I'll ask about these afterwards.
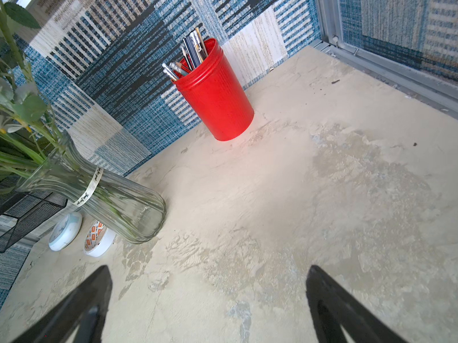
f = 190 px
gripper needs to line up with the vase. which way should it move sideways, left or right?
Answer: Left
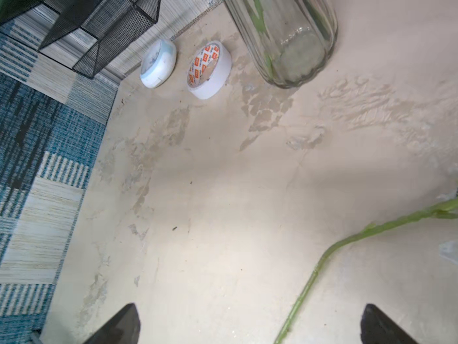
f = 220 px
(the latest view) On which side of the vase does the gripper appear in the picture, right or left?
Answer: Left
